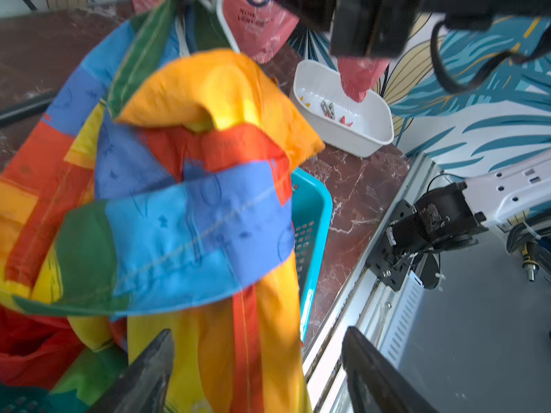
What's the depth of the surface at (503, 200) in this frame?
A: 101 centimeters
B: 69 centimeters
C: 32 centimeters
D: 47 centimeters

C

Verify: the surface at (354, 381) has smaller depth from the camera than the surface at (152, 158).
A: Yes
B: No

A

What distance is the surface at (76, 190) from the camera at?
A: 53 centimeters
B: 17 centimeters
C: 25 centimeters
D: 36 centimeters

B

